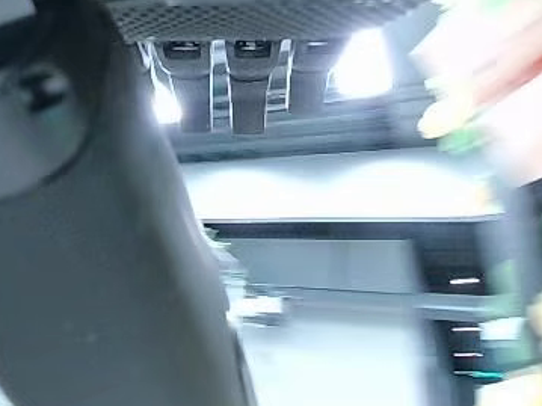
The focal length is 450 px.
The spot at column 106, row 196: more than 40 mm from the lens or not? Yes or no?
yes
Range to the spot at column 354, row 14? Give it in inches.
The spot at column 354, row 14 is at a depth of 2.8 in.
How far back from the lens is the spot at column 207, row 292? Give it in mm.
The depth of the spot at column 207, row 292 is 78 mm.
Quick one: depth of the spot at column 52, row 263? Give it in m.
The distance from the camera to the spot at column 52, row 263 is 0.059 m.
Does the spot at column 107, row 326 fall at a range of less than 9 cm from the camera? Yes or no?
yes
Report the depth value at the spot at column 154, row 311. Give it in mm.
The spot at column 154, row 311 sits 70 mm from the camera.
